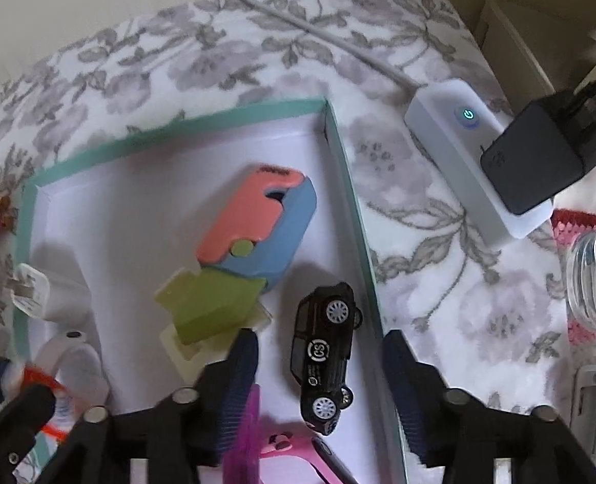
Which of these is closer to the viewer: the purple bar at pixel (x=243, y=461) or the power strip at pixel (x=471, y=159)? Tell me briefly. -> The purple bar, it seems.
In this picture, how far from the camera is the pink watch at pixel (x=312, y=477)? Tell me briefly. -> Somewhere near 5.6in.
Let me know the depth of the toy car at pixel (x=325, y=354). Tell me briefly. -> Somewhere near 5.3in.
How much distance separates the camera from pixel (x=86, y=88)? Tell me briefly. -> Its depth is about 9.3in.
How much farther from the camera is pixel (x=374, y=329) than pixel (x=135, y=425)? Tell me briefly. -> Looks like 3.3in.
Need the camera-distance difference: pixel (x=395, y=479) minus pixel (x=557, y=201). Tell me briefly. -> I'd say -2.1in.
